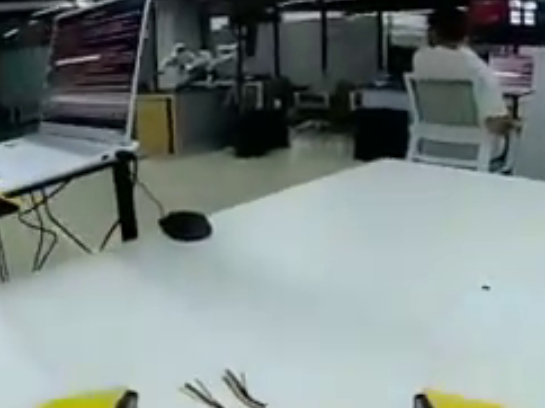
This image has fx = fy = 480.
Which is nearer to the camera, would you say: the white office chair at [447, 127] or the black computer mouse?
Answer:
Looks like the black computer mouse.
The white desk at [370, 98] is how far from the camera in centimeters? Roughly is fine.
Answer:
Depth: 445 cm.
